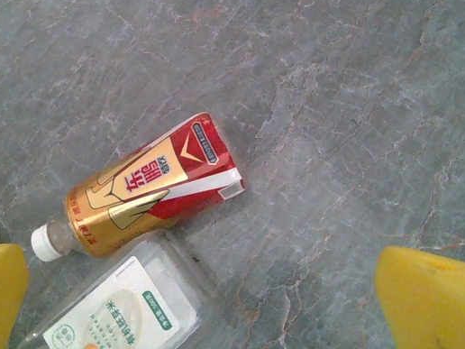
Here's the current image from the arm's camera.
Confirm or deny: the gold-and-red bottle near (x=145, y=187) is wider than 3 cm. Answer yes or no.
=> Yes.
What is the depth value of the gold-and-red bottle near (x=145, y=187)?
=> 26.6 cm.
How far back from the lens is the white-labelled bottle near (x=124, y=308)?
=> 24.8 cm.
